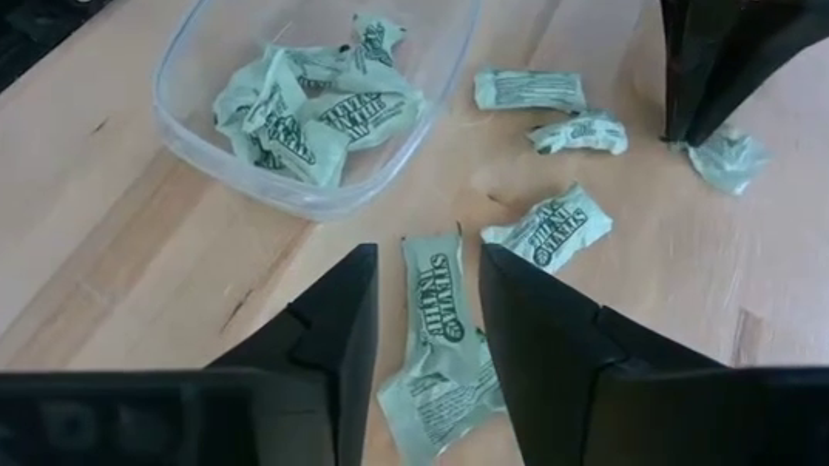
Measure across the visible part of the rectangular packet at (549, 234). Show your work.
Real span ≈ 2.6 cm
Edges: (536, 206), (563, 263)
Span in pixels = √((563 - 536)² + (263 - 206)²) = 63 px
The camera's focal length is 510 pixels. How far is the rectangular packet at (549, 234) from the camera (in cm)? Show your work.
Distance from the camera = focal length · real span / span in pixels = 510 · 2.6 / 63 = 21.0 cm
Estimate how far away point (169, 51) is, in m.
0.226
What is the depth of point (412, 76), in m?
0.243
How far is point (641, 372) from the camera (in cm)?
5.5
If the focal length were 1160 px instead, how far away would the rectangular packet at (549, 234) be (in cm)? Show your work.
Distance from the camera = focal length · real span / span in pixels = 1160 · 2.6 / 63 = 47.9 cm
